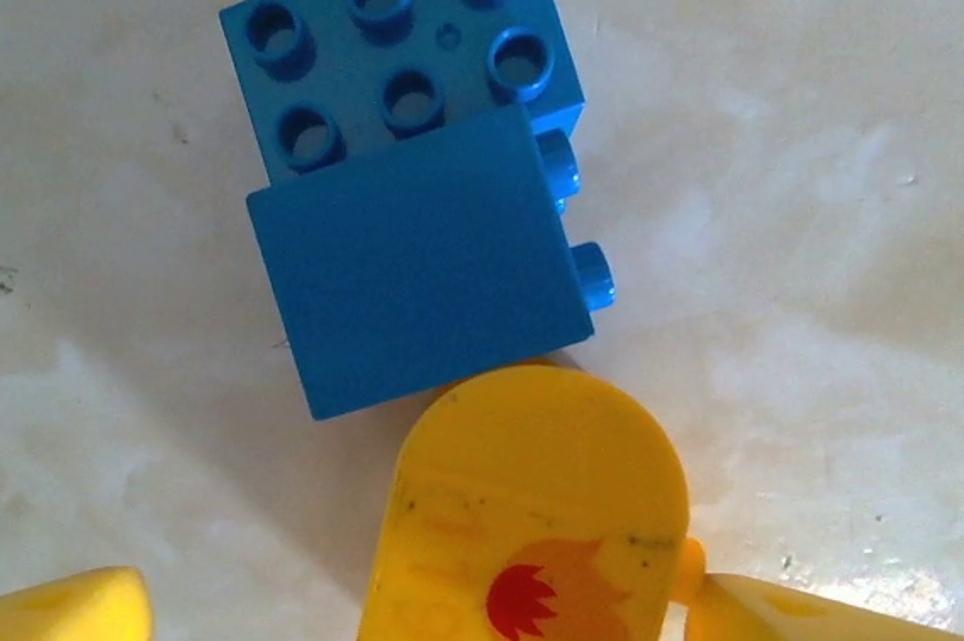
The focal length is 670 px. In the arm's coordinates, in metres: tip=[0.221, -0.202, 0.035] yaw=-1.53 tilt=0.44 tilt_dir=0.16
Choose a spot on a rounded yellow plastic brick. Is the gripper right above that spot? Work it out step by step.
Rounded yellow plastic brick: pixel (518, 579)
Going straight down, the gripper lands at: (418, 605)
Error right in the picture ≈ 0.013 m
Error up in the picture ≈ 0.005 m
Picture right, in the arm's axes = (cos(yaw), sin(yaw)) = (cos(-1.53), sin(-1.53)) = (0.041, -0.999)
Picture up, in the arm's axes = (-sin(yaw), cos(yaw)) = (0.999, 0.041)
Move = error right × picture right + error up × picture up = 0.013 × (0.041, -0.999) + 0.005 × (0.999, 0.041) = (0.006, -0.013) m
Goal = tip + move = (0.221, -0.202) + (0.006, -0.013) = (0.227, -0.215) m
Distance to move = √(0.006² + (-0.013)²) = 0.014 m
Lined up (within 0.02 m)? 0.014 < 0.02, so yes
